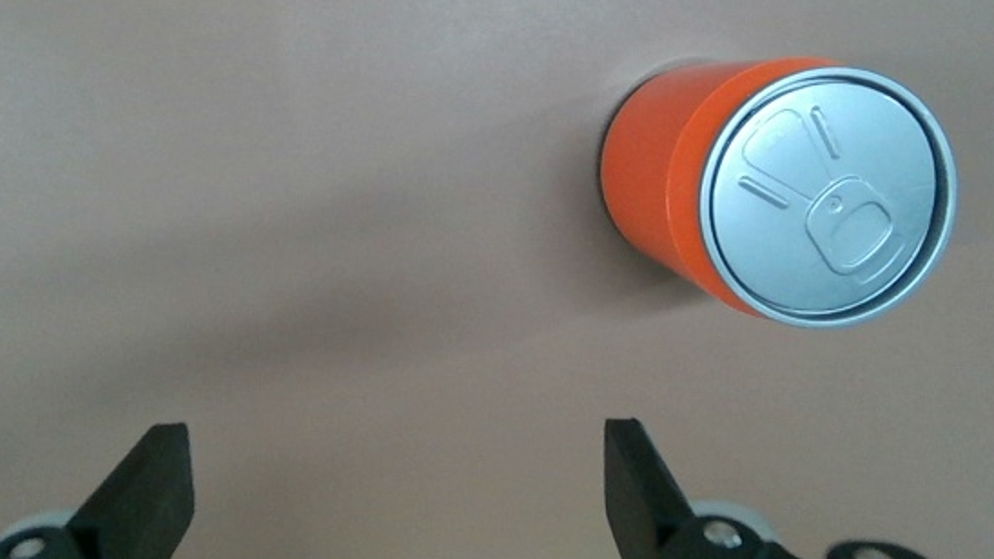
the can camera depth	0.438 m
the can - width	0.166 m
est. length of the can	0.248 m
